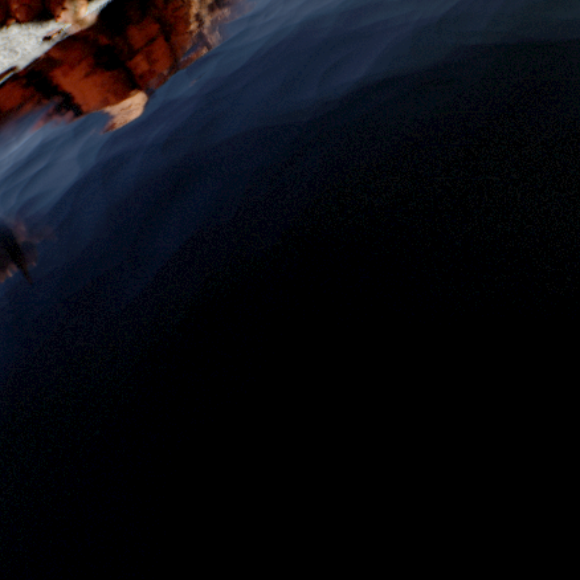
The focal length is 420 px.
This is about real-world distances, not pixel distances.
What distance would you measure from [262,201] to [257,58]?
10.6 m

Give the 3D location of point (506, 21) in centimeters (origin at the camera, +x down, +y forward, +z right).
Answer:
(-914, 1319, 738)

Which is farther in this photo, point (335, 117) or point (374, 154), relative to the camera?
point (335, 117)

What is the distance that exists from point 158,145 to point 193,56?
8466 millimetres

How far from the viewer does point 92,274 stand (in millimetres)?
14874

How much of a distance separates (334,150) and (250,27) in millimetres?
14314

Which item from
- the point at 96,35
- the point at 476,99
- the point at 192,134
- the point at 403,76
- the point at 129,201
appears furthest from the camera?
the point at 96,35

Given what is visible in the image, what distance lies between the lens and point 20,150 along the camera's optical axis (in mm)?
25725

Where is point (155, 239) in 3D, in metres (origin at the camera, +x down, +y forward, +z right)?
(-1.82, 14.52, -4.56)

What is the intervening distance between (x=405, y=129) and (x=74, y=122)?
21.1m

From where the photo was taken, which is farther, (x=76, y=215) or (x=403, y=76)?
(x=76, y=215)

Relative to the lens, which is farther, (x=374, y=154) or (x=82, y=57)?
(x=82, y=57)

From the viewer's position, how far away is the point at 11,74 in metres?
40.6

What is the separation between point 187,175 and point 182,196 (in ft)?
3.95

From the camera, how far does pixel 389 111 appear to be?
13073 millimetres

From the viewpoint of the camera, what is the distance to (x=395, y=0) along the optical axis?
17287 millimetres

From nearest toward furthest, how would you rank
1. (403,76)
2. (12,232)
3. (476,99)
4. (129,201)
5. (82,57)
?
(476,99) → (403,76) → (129,201) → (12,232) → (82,57)

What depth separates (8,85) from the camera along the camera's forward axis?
3801 cm

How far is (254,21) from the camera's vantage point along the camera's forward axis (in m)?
22.6

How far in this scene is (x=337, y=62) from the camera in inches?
642

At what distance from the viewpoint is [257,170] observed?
1432 cm

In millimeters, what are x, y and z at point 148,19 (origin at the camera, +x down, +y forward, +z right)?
(-21931, 32338, -11378)

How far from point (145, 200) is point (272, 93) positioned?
6854 mm
